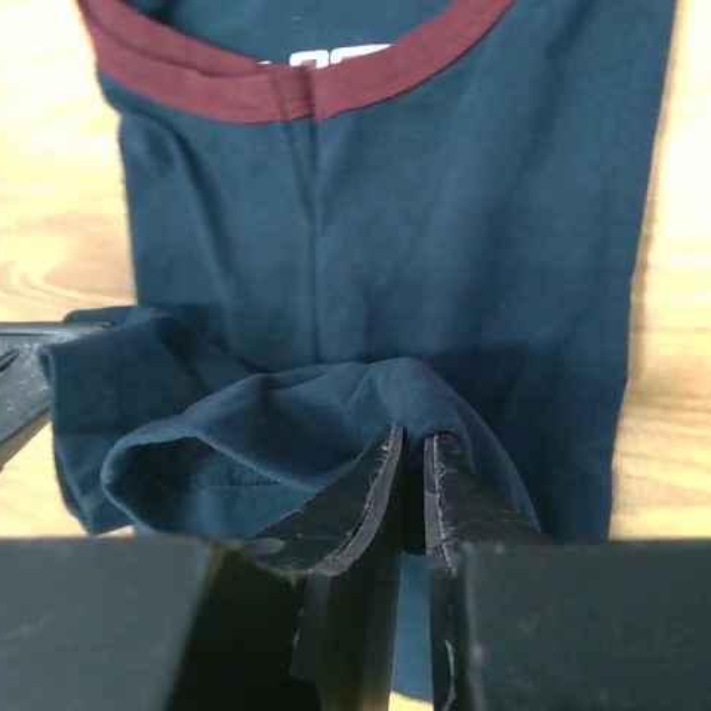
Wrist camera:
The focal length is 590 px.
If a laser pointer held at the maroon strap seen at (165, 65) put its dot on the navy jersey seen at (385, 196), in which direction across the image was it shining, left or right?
Right

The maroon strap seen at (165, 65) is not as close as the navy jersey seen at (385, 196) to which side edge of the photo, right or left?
Right

